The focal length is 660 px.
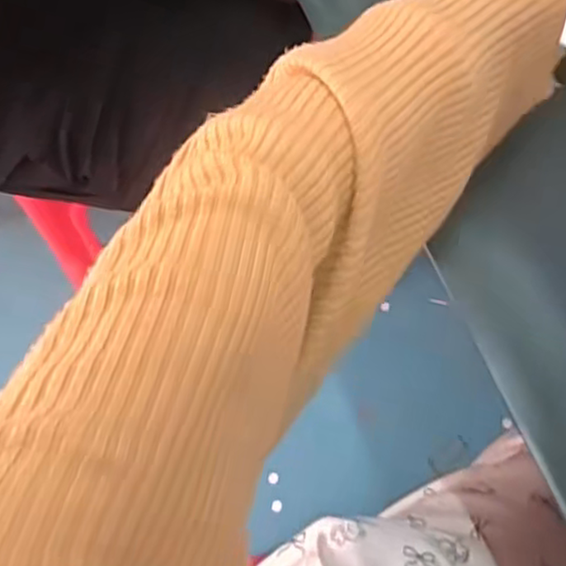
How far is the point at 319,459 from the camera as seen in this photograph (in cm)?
114.4

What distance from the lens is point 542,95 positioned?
0.39m

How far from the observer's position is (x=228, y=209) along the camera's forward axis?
26.6cm

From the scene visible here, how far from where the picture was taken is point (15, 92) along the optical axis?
2.015 feet

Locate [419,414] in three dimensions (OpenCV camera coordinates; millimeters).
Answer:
(222, 193, 1135)

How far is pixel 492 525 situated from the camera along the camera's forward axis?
590 millimetres

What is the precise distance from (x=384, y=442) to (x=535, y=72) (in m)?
0.86

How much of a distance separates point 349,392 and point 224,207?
0.92 meters

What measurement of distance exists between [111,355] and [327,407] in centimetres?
94.8

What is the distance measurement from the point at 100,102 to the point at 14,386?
1.493ft

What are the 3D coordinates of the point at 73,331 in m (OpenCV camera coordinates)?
(-0.071, 0.013, 0.243)

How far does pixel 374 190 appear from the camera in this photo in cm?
30.2

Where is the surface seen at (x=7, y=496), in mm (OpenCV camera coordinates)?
(-73, 53, 202)

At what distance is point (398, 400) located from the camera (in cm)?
114.6

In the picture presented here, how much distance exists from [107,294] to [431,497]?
45.8cm

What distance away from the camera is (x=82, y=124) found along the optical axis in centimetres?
63.0

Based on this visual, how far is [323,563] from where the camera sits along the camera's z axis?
21.89 inches
